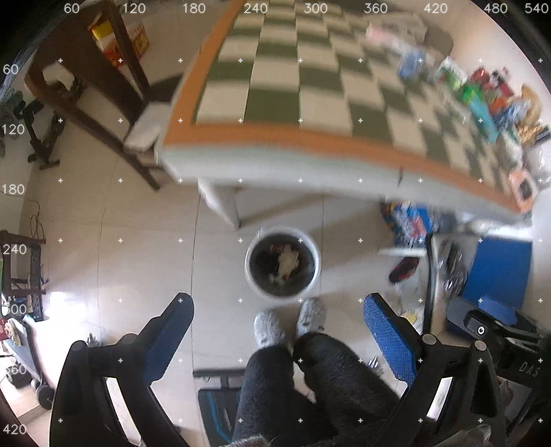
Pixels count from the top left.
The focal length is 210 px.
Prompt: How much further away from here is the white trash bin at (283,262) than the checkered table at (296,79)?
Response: 57.9 cm more distance.

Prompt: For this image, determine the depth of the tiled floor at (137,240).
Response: Close to 89.2 cm.

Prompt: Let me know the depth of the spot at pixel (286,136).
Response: Depth: 24.5 cm.

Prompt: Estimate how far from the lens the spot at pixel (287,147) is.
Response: I'd estimate 24.3 cm.

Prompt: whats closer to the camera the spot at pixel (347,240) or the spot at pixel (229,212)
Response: The spot at pixel (229,212) is in front.

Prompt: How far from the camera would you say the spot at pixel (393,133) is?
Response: About 27.1 cm from the camera.

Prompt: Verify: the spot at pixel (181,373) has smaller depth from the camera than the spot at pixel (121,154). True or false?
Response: false

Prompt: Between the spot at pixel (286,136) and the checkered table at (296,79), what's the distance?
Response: 12.3 cm or so.

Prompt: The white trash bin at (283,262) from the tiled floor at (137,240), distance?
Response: Around 73.4 cm.

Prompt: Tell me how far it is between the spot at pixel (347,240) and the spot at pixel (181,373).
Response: Roughly 109.1 cm.

